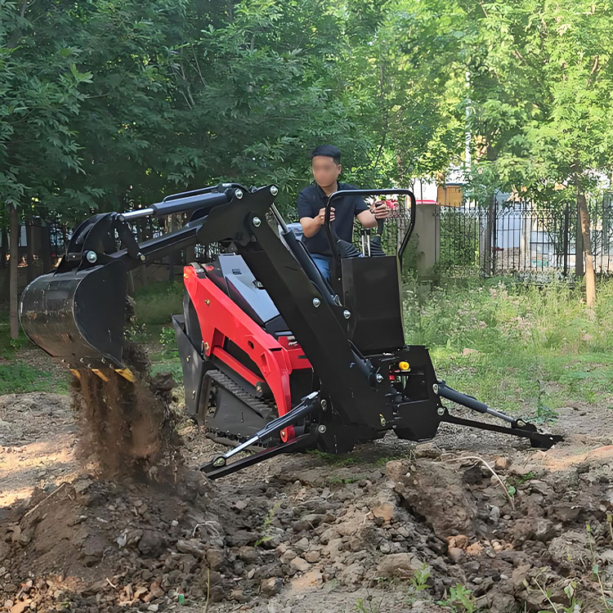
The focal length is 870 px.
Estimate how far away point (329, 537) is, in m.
4.023
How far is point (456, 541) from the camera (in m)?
3.855
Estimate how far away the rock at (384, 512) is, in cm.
405.5
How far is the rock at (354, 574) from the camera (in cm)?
359.4
